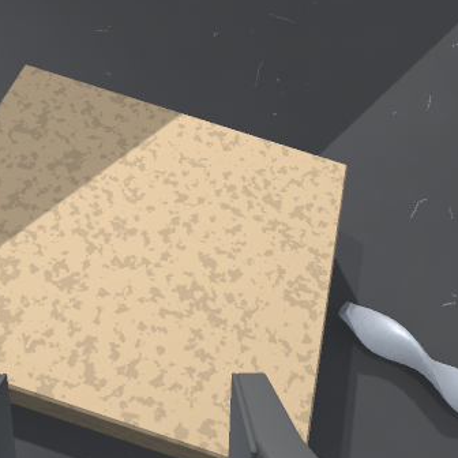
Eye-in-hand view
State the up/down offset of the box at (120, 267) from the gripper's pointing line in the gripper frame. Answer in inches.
0.9 in up
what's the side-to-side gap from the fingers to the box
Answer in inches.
0.1 in left
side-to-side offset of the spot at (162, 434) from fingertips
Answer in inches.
0.3 in right
